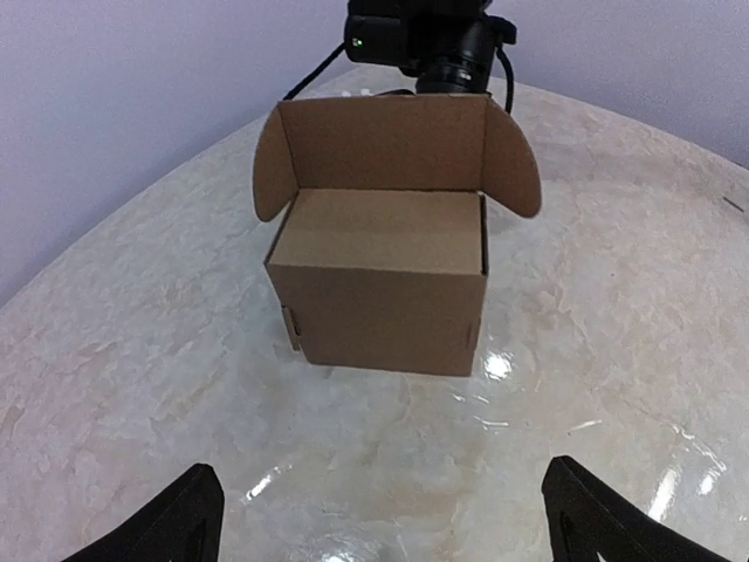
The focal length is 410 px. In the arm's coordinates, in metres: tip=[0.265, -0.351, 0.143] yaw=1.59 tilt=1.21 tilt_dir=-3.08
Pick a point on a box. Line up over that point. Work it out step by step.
Box: pixel (378, 258)
Going straight down, the gripper lands at: (409, 546)
Offset right in the picture: about -0.003 m
Offset up in the picture: about 0.119 m
Picture right, in the arm's axes = (cos(yaw), sin(yaw)) = (cos(1.59), sin(1.59)) = (-0.019, 1.000)
Picture up, in the arm's axes = (-sin(yaw), cos(yaw)) = (-1.000, -0.019)
Move = offset right * picture right + offset up * picture up = -0.003 * (-0.019, 1.000) + 0.119 * (-1.000, -0.019) = (-0.119, -0.005) m
Target = tip + move = (0.265, -0.351) + (-0.119, -0.005) = (0.146, -0.356) m
Length of the move = sqrt((-0.119)^2 + (-0.005)^2) = 0.119 m
Already lined up (within 0.02 m)? 0.119 >= 0.02, so no
